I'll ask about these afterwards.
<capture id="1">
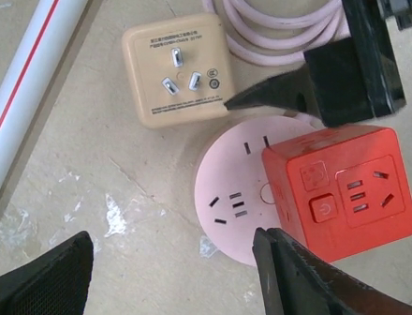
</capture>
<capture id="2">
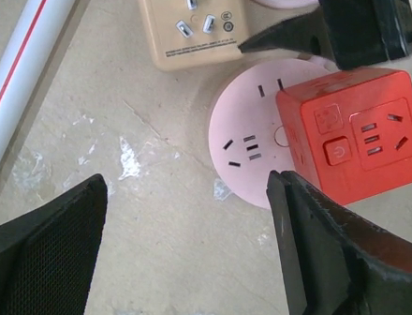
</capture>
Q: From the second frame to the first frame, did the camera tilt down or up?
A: Up.
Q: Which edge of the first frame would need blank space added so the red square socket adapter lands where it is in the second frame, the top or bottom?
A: Bottom.
